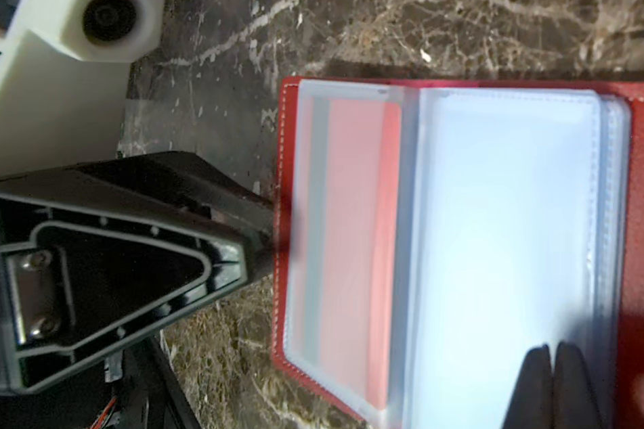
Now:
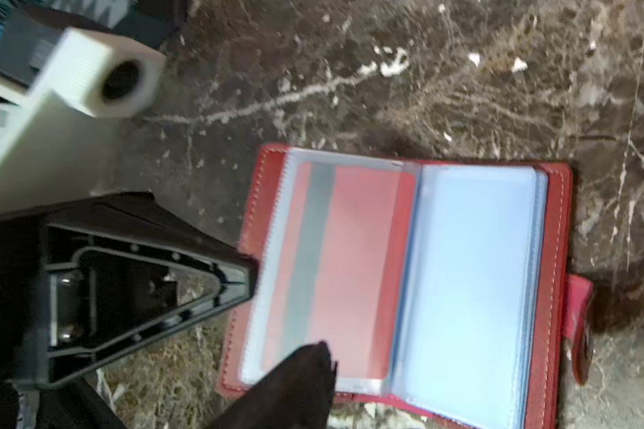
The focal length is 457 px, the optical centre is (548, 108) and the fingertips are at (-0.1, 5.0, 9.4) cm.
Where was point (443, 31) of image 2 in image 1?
out of view
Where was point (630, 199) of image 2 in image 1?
out of view
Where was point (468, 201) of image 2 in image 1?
[481, 152]
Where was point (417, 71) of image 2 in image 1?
out of view
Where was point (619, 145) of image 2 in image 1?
out of view
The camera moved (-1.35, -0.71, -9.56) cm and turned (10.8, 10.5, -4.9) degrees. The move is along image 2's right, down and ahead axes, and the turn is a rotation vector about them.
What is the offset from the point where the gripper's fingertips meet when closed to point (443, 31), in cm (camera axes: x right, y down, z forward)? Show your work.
In image 1: out of view, so can't triangulate
Depth: about 25.1 cm
Right of the camera: about -5.8 cm
Down from the camera: about -4.0 cm
From the fingertips = (right, down, depth) - fingertips = (-5.8, -4.0, 25.1) - (-0.1, 5.0, 9.4) = (-5.7, -9.0, 15.7) cm
Between the fingers? no
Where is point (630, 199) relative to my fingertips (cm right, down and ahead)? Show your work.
In image 1: out of view, so can't triangulate
Depth: about 18.1 cm
Right of the camera: about 3.2 cm
Down from the camera: about 3.4 cm
From the fingertips = (right, down, depth) - fingertips = (3.2, 3.4, 18.1) - (-0.1, 5.0, 9.4) = (3.3, -1.6, 8.7) cm
Between the fingers? no
